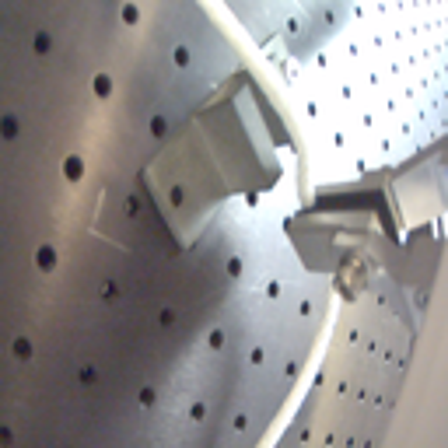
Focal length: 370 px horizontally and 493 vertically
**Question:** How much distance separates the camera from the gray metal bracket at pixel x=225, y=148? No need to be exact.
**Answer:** ~13 centimetres

